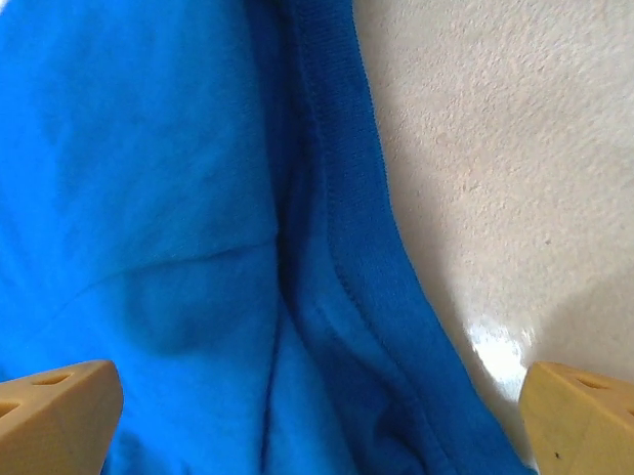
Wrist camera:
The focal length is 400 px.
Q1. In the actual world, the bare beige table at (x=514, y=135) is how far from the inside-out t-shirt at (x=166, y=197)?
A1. About 8.1 cm.

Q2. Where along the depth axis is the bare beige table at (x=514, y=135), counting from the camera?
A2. About 8.7 cm.

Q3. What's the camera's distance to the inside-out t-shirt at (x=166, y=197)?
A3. About 9.8 cm.

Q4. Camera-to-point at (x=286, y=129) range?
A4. About 10.3 cm.

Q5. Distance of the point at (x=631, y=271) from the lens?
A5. About 8.4 cm.

